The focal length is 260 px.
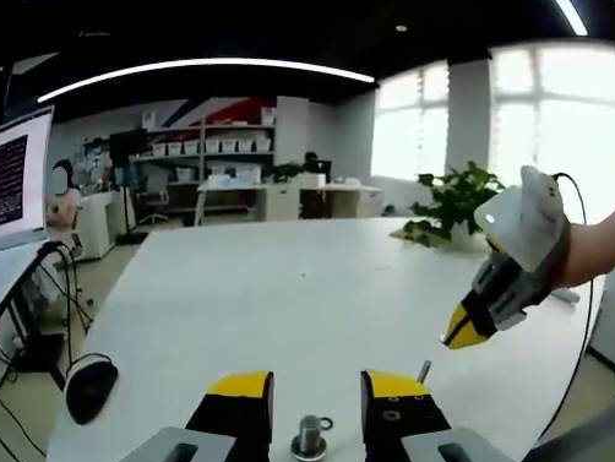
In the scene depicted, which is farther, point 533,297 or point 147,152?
point 147,152

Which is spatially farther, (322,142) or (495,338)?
(322,142)

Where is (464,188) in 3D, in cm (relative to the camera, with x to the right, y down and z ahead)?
(63.7, -19.0, 91.2)

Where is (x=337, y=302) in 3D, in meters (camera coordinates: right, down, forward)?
(0.061, 0.143, 0.508)

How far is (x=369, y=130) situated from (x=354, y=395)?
485.1 centimetres

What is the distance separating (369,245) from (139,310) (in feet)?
2.381

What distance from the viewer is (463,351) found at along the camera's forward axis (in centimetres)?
34.2

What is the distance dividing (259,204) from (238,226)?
2587 mm

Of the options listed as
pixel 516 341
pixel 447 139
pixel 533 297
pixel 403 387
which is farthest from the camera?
pixel 447 139

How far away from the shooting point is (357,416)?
0.243 meters

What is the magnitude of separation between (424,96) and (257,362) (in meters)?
3.915

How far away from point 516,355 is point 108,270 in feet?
10.994

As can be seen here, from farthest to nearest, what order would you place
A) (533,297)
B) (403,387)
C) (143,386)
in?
(143,386) > (533,297) > (403,387)

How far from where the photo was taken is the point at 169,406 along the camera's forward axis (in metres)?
0.232

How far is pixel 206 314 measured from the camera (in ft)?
1.449

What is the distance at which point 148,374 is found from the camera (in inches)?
10.83

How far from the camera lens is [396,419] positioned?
0.064m

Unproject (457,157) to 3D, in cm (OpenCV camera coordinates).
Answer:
(173.4, -90.1, 259.3)

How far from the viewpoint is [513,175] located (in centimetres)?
189.6

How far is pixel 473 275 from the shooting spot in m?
0.648

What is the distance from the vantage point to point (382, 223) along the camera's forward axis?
1.212 m

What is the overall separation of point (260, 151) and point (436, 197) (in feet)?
15.814

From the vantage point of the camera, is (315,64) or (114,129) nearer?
(315,64)
